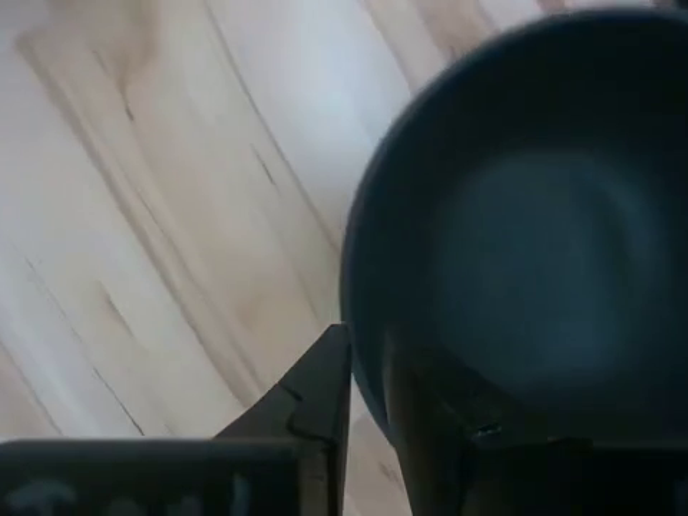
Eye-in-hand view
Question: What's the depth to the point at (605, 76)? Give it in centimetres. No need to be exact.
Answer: 14

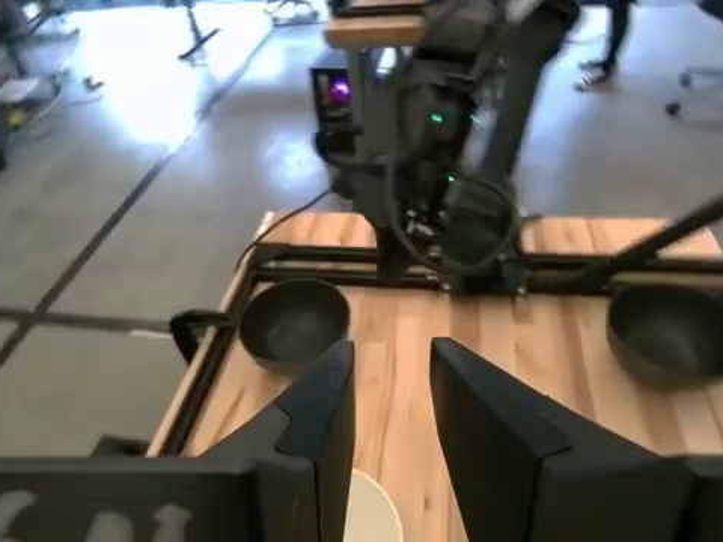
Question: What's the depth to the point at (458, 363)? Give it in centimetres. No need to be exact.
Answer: 9

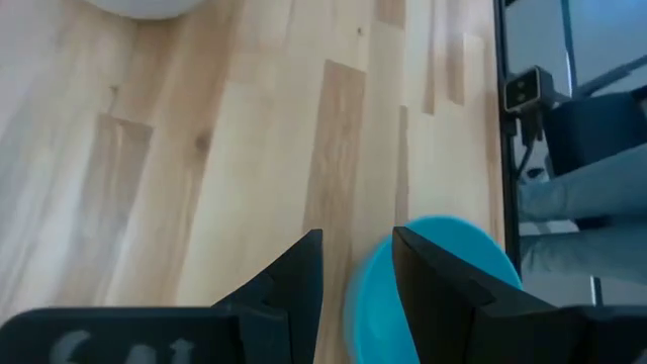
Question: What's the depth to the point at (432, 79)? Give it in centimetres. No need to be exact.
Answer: 38

